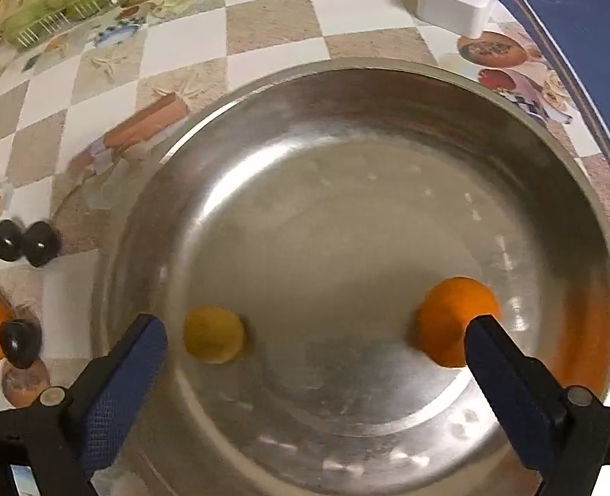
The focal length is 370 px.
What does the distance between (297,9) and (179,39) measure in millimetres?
91

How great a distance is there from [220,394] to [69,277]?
0.374ft

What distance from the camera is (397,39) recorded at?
21.1 centimetres

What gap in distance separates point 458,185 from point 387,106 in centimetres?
5.4

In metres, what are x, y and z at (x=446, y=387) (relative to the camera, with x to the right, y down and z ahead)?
(0.061, 0.063, 0.148)

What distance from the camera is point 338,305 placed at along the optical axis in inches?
6.51

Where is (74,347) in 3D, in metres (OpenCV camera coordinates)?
(-0.128, 0.058, 0.174)

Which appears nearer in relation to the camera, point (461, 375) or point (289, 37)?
point (461, 375)

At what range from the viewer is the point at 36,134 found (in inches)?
8.94

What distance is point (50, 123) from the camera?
0.745 ft

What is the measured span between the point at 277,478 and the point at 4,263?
0.725 feet

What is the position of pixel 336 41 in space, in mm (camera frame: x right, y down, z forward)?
(20, -134, 215)

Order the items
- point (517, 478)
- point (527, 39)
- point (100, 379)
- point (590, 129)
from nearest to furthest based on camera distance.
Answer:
point (100, 379)
point (517, 478)
point (590, 129)
point (527, 39)

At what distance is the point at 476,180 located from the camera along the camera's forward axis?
17.0 cm

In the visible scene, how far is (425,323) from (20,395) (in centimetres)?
23.3

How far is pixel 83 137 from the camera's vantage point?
21.7 centimetres

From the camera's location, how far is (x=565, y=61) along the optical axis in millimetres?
192

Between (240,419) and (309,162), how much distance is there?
0.129 meters

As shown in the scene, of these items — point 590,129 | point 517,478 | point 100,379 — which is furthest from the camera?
point 590,129

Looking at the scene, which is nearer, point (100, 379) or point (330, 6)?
point (100, 379)

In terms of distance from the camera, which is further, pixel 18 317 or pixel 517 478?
pixel 18 317

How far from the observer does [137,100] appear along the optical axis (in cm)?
21.9

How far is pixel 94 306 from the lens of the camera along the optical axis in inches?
5.69
